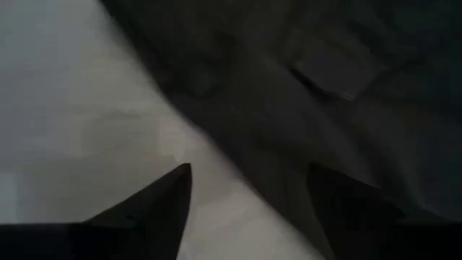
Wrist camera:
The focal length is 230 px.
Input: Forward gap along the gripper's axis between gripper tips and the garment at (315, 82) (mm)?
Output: Roughly 55mm ahead of the tips.
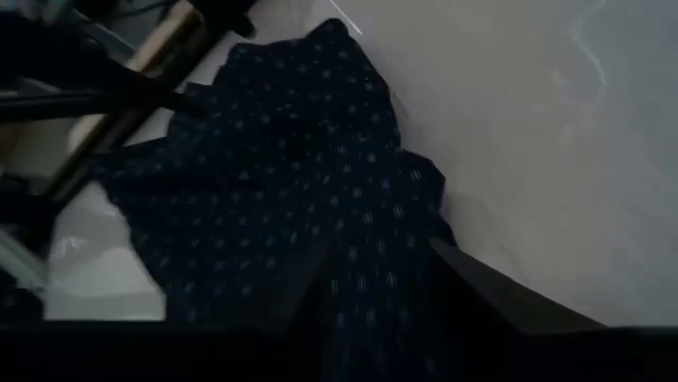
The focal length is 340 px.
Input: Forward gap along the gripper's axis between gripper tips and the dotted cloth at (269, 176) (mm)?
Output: Roughly 112mm ahead of the tips.
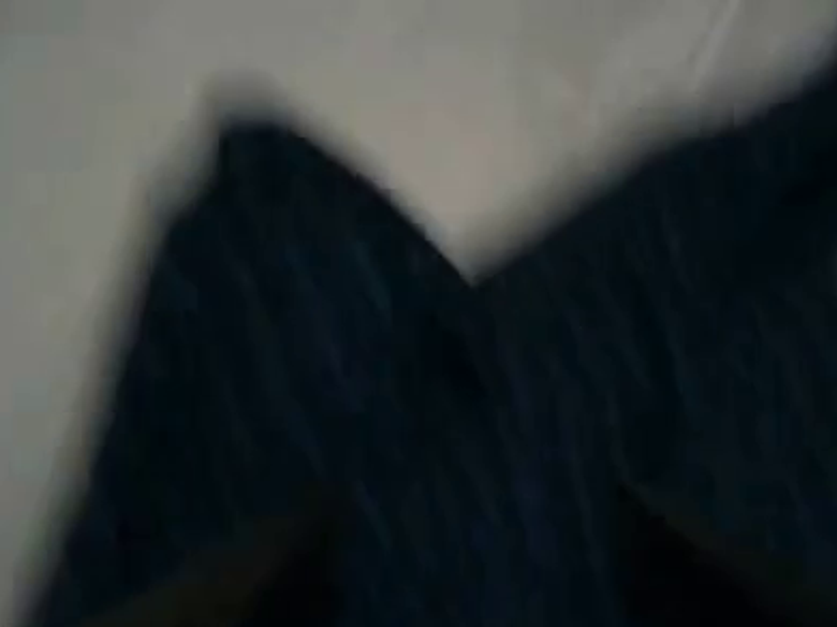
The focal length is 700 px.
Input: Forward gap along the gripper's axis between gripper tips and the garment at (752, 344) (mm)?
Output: Roughly 158mm ahead of the tips.
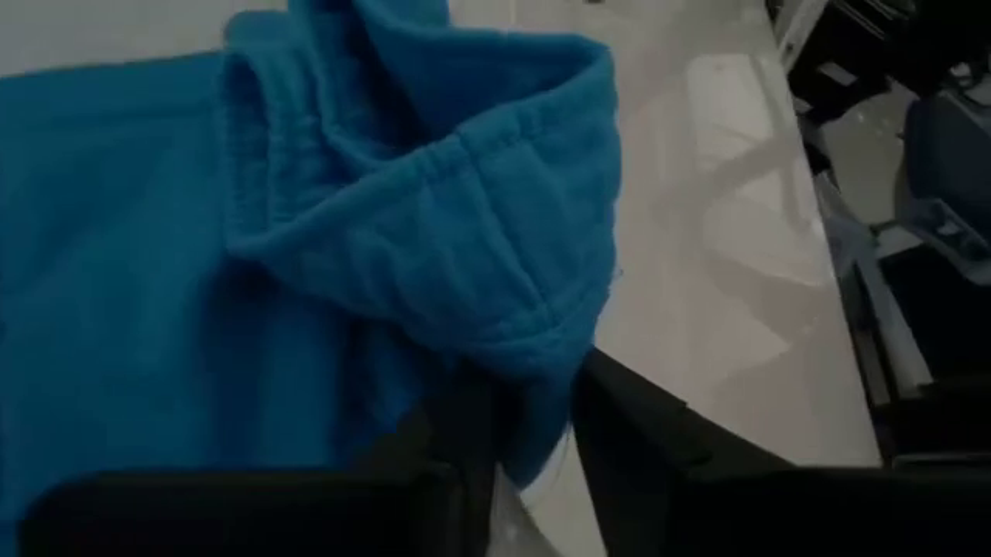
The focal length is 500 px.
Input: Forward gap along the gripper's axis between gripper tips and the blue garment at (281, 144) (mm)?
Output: Roughly 28mm ahead of the tips.
